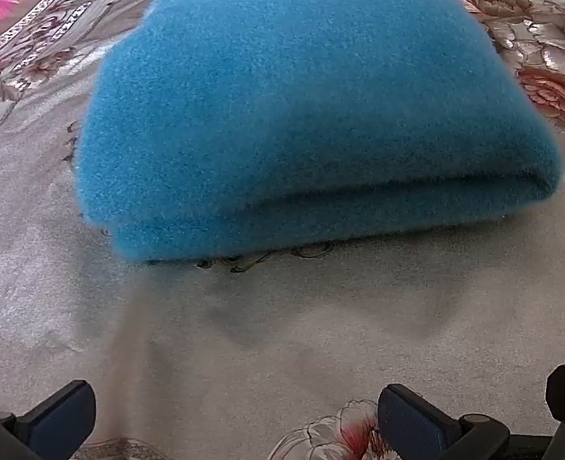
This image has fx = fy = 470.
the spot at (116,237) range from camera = 213 millimeters.
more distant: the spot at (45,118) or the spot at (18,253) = The spot at (45,118).
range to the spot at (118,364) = 174 millimeters.
